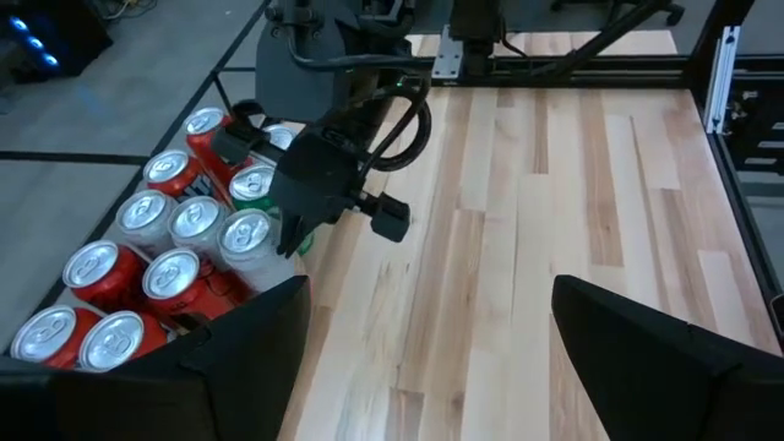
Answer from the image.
<question>If a gradient fades the image to black at its top edge, which of the drink can at (191,295) or the green can at (249,188) would be dimmed more?</question>
<answer>The green can</answer>
<question>Treated as a south-up map, would the drink can at (191,295) lie to the north of the silver can at (148,207)?</question>
<answer>Yes</answer>
<question>Suppose the right side of the image were blacked out. Would the green can at (249,188) be hidden?</question>
<answer>No</answer>
<question>If the drink can at (191,295) were slid straight up to the top edge of the photo, would it still be in the left half?</question>
<answer>Yes</answer>
